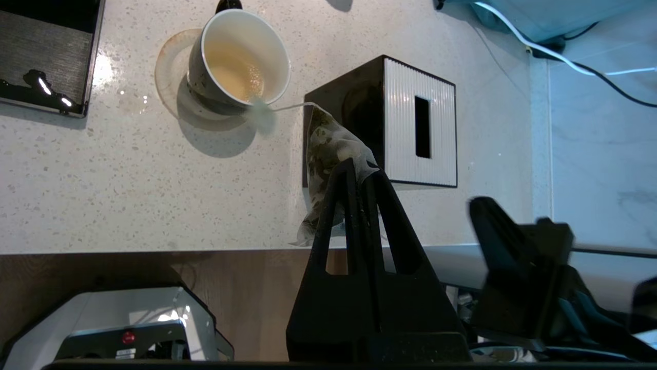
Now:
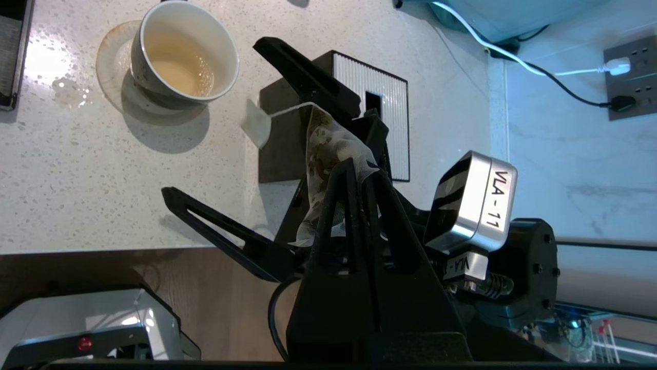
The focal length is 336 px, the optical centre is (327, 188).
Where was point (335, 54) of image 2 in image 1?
[386, 59]
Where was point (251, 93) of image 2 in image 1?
[296, 97]
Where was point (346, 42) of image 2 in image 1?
[387, 46]
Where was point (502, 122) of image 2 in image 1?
[545, 124]
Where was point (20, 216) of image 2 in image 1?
[88, 217]
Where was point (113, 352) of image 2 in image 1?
[152, 347]
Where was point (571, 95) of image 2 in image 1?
[624, 96]
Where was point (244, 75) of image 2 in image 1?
[290, 80]
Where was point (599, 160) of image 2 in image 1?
[656, 165]
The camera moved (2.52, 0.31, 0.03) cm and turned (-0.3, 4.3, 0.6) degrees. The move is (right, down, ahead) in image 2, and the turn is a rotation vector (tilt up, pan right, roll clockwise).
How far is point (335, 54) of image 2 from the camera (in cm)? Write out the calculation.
Match in image 1: (386, 59)
Lens distortion: small
With the camera's turn undone = (386, 59) rotated by (0.3, -4.3, -0.6) degrees = (359, 58)
Parallax in x = 359 − 335 = 24 px
Pixels from centre = 359 − 327 = 32 px
Depth = (focal length × move right − pixels from centre × move ahead) ÷ parallax = (336 × 2.52 − 32 × 0.03) ÷ 24 = (846.72 − 0.96) ÷ 24 = 845.76 ÷ 24 = 35.2 cm
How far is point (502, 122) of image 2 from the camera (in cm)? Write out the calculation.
Match in image 1: (545, 124)
Lens distortion: small
With the camera's turn undone = (545, 124) rotated by (0.3, -4.3, -0.6) degrees = (510, 123)
Parallax in x = 510 − 502 = 8 px, too small to triangulate
Estimated depth ≈ 92.8 cm
